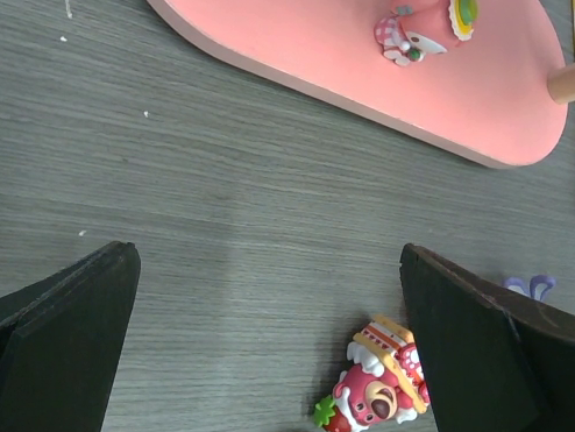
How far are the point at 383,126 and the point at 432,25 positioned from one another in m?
0.086

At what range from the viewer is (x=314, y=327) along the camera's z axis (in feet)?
0.936

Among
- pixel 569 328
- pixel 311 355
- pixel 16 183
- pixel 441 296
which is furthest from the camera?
pixel 311 355

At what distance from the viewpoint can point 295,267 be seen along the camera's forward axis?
0.283 m

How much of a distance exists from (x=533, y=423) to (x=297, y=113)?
0.244 m

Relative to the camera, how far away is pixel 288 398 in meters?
0.271

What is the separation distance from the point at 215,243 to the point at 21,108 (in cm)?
12.0

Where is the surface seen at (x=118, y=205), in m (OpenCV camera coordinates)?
(-0.088, -0.005, 0.235)

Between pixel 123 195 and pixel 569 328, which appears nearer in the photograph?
pixel 569 328

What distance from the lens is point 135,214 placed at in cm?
23.9

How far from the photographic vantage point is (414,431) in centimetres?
31.5

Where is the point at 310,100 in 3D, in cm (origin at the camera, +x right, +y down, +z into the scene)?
(1.5, -7.7, 30.1)

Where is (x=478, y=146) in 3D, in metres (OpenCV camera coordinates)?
(0.141, -0.052, 0.337)

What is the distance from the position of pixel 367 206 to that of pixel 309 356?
0.350ft

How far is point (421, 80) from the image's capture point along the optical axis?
31.4 centimetres

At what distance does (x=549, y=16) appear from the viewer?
1.509ft

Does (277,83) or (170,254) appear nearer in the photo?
(170,254)

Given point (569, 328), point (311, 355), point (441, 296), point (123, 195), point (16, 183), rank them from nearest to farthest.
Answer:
point (569, 328) → point (441, 296) → point (16, 183) → point (123, 195) → point (311, 355)

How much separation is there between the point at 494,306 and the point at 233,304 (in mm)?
187

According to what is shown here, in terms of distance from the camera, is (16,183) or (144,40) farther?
(144,40)

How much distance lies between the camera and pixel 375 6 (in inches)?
11.82

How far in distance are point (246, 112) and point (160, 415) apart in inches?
6.88

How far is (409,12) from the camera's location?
0.261 m
